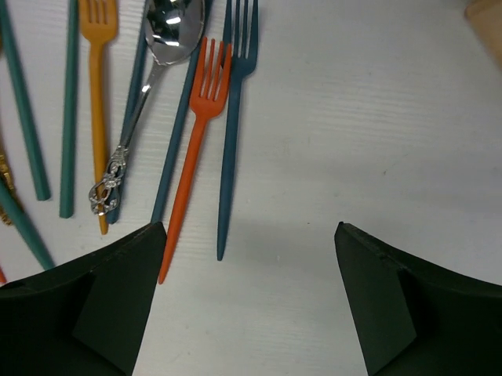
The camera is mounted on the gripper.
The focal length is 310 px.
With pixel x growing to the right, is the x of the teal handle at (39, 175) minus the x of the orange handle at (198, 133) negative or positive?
negative
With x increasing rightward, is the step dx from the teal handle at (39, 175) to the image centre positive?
yes
